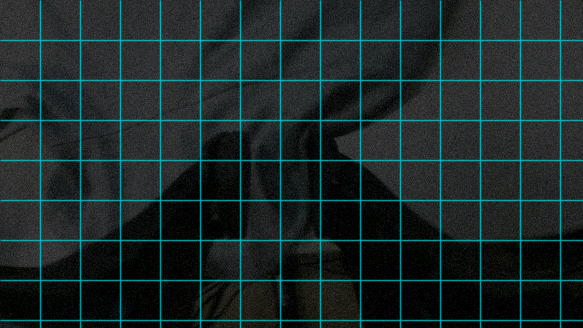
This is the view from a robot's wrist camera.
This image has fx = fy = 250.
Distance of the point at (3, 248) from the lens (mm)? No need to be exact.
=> 218
